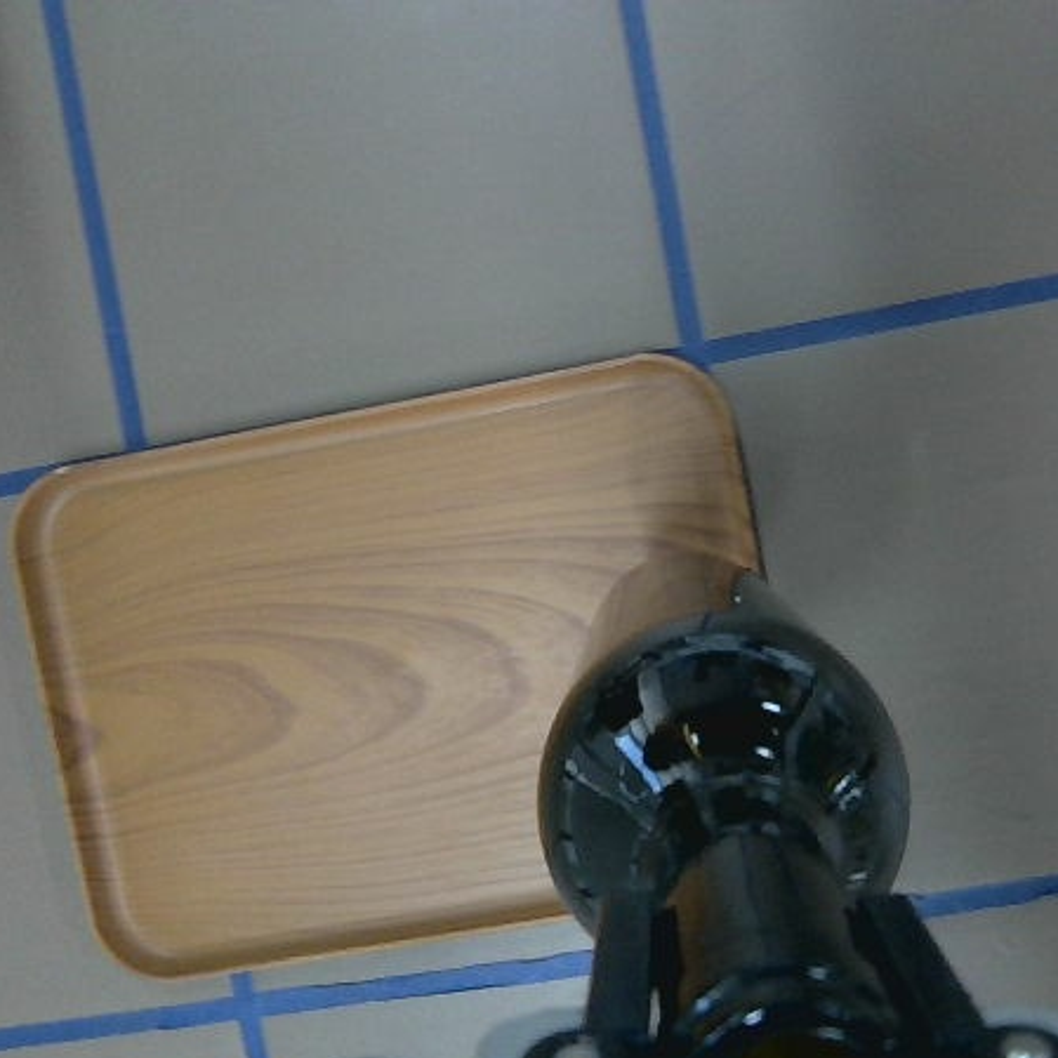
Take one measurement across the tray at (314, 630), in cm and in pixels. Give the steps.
Actual span: about 22.3 cm
Opposite edges: (358, 411), (458, 929)
Apparent span = sqrt((458 - 358)^2 + (929 - 411)^2) = 528 px
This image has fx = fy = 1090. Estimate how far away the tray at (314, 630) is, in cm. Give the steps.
Distance = focal length * actual span / apparent span = 1090 * 22.3 / 528 = 46.0 cm
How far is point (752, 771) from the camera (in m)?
0.187
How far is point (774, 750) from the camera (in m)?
0.193
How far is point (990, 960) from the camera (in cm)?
45.3
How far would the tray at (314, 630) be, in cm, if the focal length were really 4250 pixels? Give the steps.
Distance = focal length * actual span / apparent span = 4250 * 22.3 / 528 = 179.5 cm
